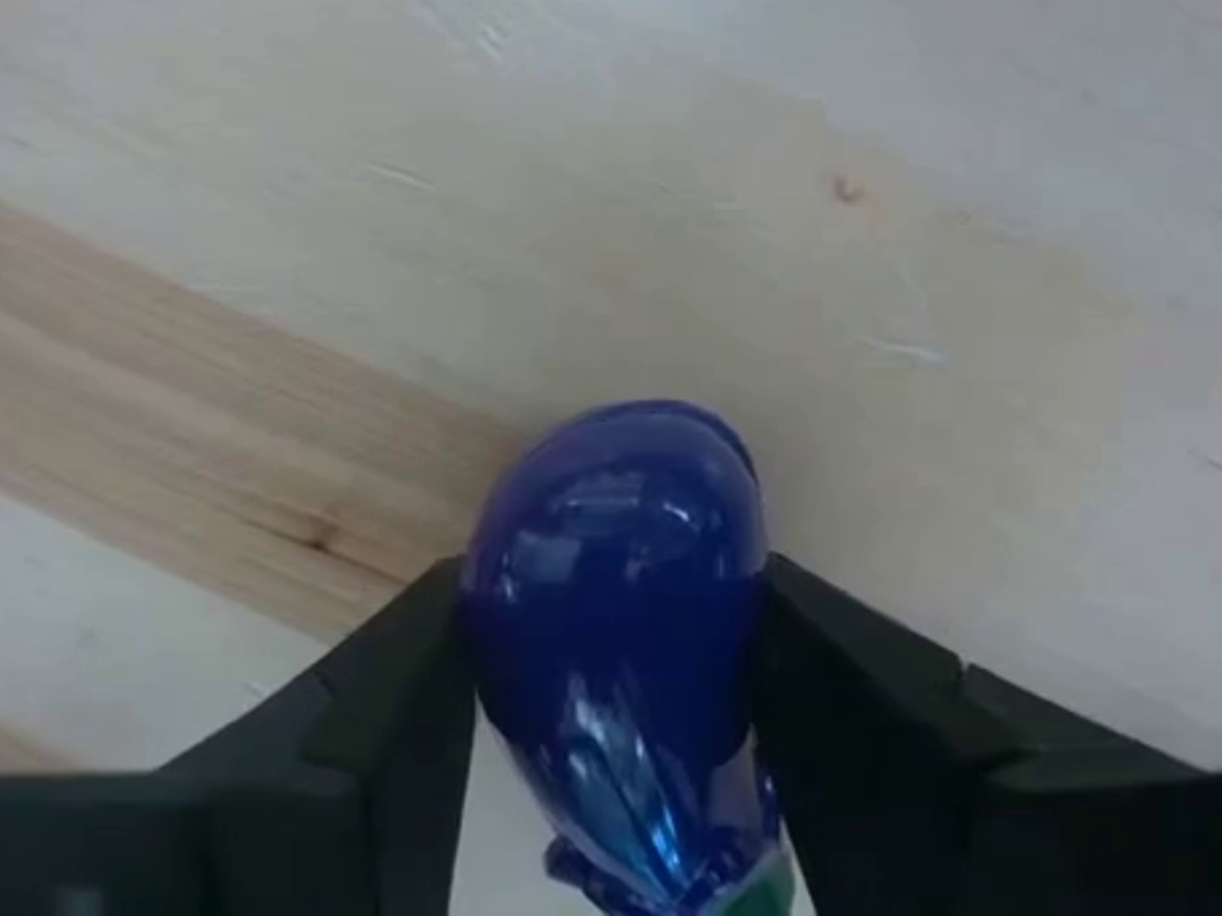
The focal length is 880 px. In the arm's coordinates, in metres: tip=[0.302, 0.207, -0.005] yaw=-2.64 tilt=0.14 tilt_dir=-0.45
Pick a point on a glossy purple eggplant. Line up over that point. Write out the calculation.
Glossy purple eggplant: at (619, 538)
Going straight down, the gripper lands at: (609, 586)
Gap right in the image ≈ 0.000 m
Gap up in the image ≈ 0.013 m
Image right, in the arm's axes = (cos(yaw), sin(yaw)) = (cos(-2.64), sin(-2.64)) = (-0.877, -0.481)
Image up, in the arm's axes = (-sin(yaw), cos(yaw)) = (0.481, -0.877)
Move = gap right · image right + gap up · image up = 0.000 · (-0.877, -0.481) + 0.013 · (0.481, -0.877) = (0.006, -0.011) m
Goal = tip + move = (0.302, 0.207) + (0.006, -0.011) = (0.308, 0.196) m
Length of the move = √(0.006² + (-0.011)²) = 0.013 m
Already lined up (within 0.02 m)? 0.013 < 0.02, so yes
